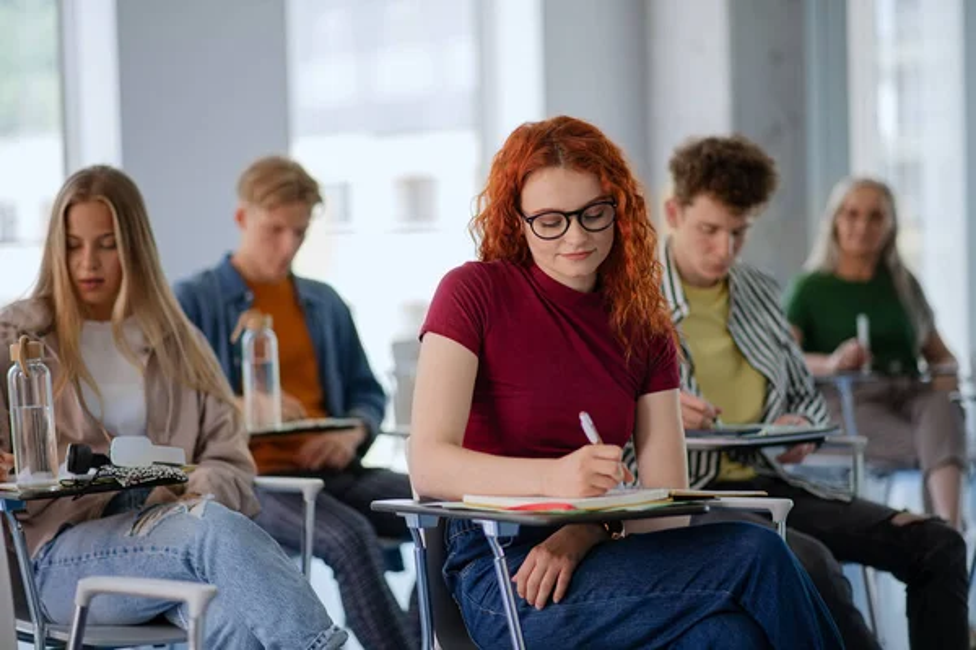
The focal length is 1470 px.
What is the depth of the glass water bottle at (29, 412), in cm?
262.7
